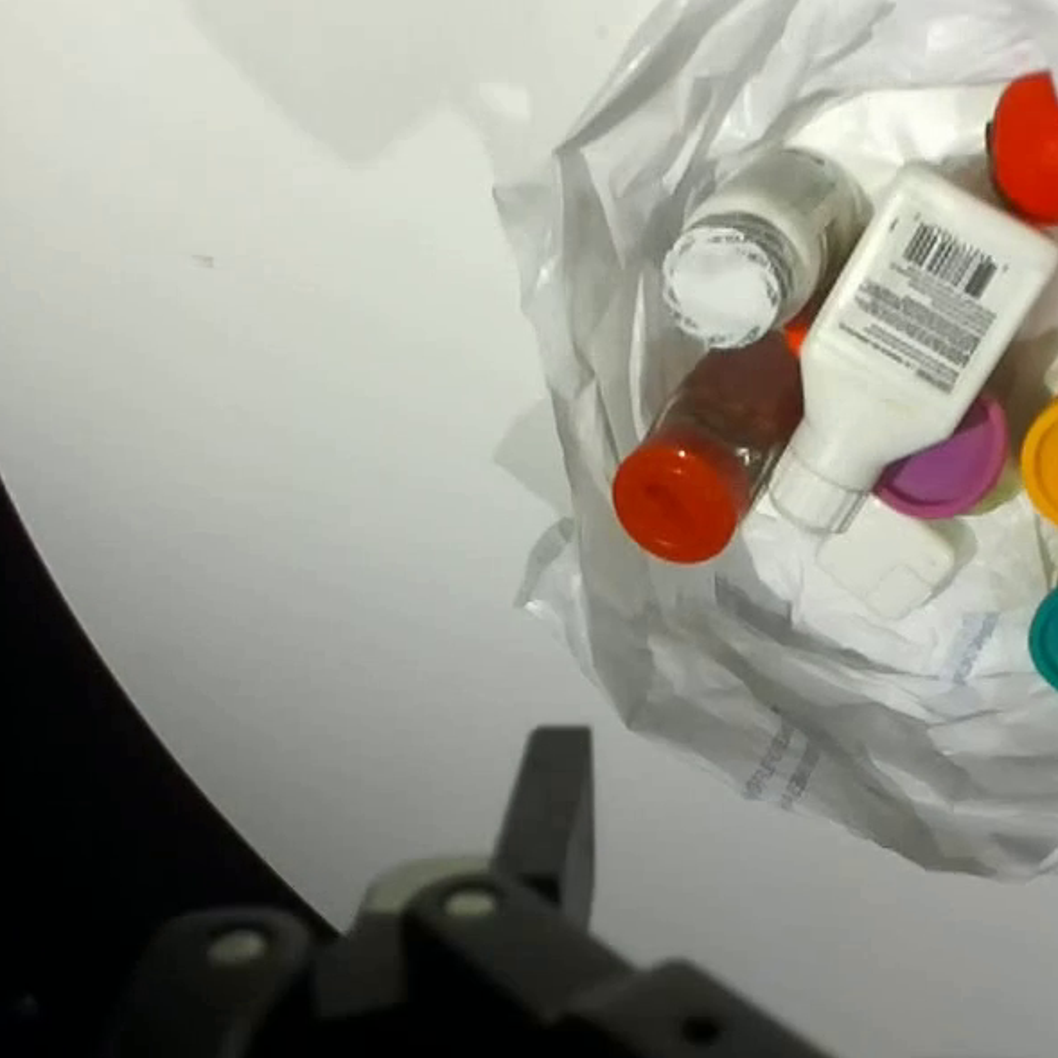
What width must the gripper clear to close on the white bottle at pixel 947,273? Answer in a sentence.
The real width of the white bottle at pixel 947,273 is roughly 5.6 centimeters.

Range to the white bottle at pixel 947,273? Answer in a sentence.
The estimated depth of the white bottle at pixel 947,273 from the camera is 40.5 centimeters.

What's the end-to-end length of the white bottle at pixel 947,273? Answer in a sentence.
End to end, the white bottle at pixel 947,273 spans about 12.2 centimeters.

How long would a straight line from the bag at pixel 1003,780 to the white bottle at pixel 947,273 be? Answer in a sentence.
The straight-line distance between the bag at pixel 1003,780 and the white bottle at pixel 947,273 is 23.0 centimeters.

